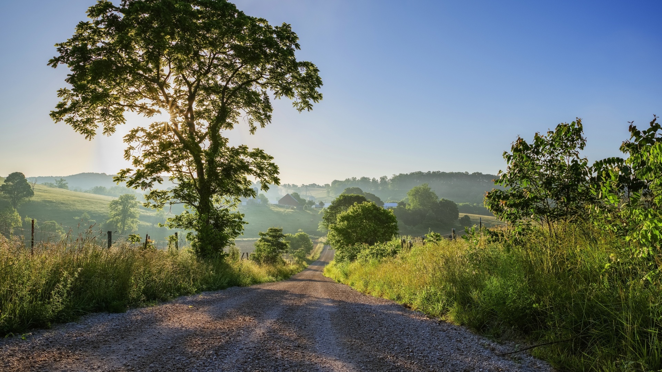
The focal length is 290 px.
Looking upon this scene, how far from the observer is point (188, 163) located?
1570 cm

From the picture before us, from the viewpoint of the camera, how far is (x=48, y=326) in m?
4.59

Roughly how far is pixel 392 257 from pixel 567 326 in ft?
32.8

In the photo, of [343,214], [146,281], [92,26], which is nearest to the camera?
[146,281]

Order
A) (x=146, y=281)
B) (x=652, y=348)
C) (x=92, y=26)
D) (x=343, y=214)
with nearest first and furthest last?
(x=652, y=348) < (x=146, y=281) < (x=92, y=26) < (x=343, y=214)

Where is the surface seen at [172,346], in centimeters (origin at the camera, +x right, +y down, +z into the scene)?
(-228, 232, 413)

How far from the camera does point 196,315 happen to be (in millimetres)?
6316

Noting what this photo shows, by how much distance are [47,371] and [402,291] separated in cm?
757

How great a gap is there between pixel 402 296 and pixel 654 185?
5978 millimetres

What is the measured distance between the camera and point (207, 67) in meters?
15.1

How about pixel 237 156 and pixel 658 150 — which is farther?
pixel 237 156

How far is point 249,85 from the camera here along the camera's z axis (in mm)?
16953

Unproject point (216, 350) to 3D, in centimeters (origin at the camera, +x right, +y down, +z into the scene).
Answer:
(-160, 229, 398)

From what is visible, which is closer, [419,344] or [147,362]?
[147,362]

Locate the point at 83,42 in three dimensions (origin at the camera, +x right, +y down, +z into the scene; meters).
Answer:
(-11.11, -6.45, 12.86)

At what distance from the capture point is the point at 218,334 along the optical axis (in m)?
4.78

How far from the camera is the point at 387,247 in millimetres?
17125

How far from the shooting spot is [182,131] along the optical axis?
15.8 metres

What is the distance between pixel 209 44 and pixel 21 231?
10.7 metres

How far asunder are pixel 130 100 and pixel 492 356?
60.1ft

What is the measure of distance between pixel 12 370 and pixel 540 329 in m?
6.83

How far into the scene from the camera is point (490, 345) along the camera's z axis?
4.39 meters

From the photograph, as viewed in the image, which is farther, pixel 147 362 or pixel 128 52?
pixel 128 52
